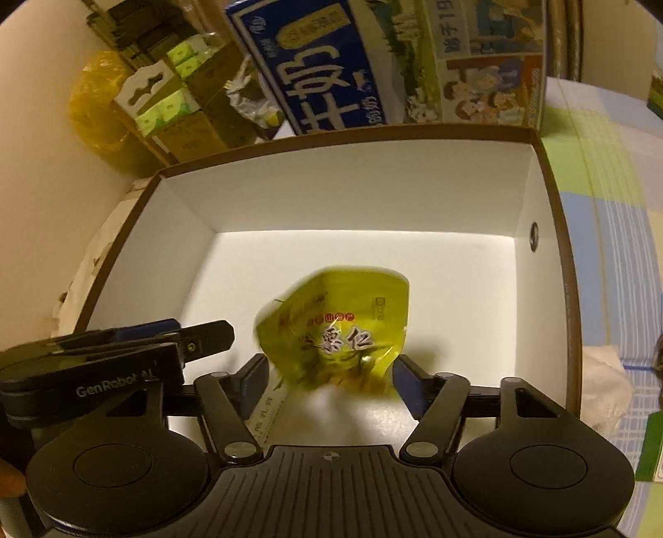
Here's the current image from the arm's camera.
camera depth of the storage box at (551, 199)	12.9 centimetres
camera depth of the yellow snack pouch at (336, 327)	14.2 centimetres
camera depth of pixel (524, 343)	18.0 centimetres
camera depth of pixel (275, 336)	13.4 centimetres
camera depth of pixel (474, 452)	5.4 centimetres
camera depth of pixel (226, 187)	27.8 centimetres
